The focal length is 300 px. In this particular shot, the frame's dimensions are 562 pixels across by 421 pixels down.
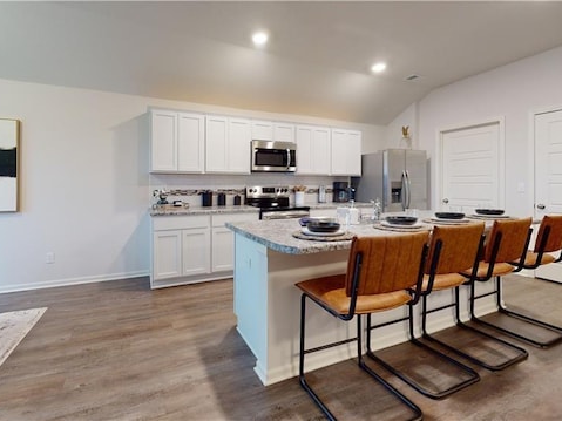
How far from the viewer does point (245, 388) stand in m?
1.76

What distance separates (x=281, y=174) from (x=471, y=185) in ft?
9.30

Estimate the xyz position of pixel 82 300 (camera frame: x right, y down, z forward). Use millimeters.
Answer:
(-2090, 949, 2986)

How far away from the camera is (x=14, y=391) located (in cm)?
161

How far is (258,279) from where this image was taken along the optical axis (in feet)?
6.28

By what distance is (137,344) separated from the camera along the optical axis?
2197 mm

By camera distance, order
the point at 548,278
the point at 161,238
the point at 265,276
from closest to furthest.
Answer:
the point at 265,276 → the point at 161,238 → the point at 548,278

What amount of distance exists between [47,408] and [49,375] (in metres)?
0.33

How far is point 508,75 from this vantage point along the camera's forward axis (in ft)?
14.2

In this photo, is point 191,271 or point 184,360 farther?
point 191,271

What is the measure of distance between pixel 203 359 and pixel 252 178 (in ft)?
9.95

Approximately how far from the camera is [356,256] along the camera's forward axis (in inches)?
56.7

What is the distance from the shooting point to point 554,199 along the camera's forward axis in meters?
3.98

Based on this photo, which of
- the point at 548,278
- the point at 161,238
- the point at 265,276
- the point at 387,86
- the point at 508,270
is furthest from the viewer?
the point at 387,86

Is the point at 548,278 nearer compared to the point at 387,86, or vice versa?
the point at 548,278

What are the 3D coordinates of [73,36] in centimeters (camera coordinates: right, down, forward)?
(-212, -177, 289)

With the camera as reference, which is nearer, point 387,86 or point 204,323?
point 204,323

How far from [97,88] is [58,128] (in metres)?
0.68

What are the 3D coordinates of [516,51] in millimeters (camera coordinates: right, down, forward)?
(2826, -1936, 3971)

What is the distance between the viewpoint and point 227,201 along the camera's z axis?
14.7 feet

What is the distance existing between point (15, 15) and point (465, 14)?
14.1 feet

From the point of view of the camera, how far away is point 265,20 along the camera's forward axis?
118 inches

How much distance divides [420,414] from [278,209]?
2981 mm
